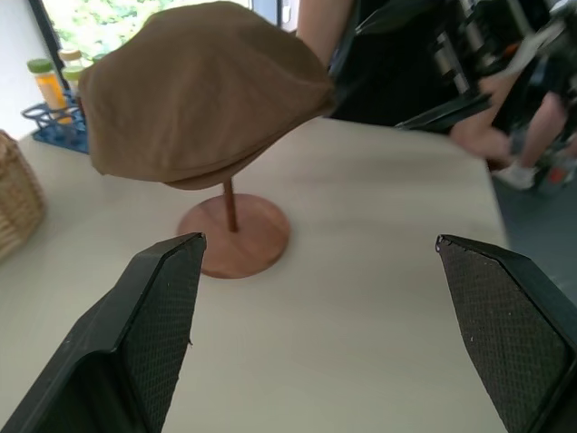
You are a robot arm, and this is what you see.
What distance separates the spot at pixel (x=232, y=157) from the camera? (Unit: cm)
The depth is 27.0 centimetres.
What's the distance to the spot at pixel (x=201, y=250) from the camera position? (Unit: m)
I'd say 0.103 metres.
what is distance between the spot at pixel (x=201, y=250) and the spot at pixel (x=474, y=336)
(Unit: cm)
approx 7.4 centimetres
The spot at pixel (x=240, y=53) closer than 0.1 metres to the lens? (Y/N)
N
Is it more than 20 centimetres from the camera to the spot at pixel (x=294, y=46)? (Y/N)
Y
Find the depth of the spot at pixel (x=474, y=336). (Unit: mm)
Estimated at 85 millimetres.
